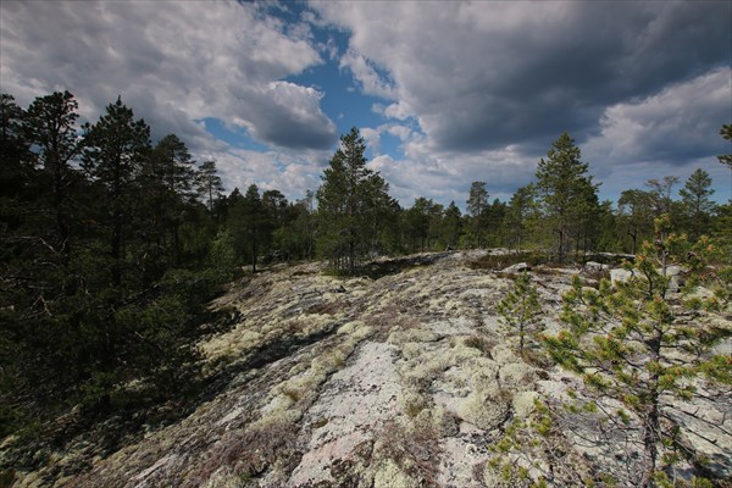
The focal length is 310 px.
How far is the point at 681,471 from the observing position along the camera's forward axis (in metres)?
4.38

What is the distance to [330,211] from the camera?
28.6 metres

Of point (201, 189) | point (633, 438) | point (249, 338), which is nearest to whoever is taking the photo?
point (633, 438)

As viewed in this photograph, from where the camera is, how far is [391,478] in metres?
4.99

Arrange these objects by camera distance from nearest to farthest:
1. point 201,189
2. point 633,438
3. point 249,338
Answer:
point 633,438
point 249,338
point 201,189

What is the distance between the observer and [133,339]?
36.8 feet

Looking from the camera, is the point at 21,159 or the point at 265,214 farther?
the point at 265,214

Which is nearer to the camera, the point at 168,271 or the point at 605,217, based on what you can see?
the point at 168,271

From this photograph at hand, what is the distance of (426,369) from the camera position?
25.7 ft

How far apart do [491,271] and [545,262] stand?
901 cm

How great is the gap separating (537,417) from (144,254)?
13.9 metres

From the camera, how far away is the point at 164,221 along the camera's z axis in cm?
1388

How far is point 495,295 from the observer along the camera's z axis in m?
12.8

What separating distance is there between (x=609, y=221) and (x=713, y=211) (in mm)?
15866

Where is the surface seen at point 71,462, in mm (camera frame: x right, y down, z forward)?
(-8701, 6467, 9203)

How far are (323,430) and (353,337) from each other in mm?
4587

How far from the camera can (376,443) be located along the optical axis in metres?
5.74

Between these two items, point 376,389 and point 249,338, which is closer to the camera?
point 376,389

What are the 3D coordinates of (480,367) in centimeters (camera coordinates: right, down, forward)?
(271, 294, 739)

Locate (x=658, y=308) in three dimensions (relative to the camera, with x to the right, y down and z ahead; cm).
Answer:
(350, 77, 374)

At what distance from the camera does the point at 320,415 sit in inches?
279

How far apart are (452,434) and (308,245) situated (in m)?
60.9

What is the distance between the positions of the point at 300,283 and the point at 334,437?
20.7 m
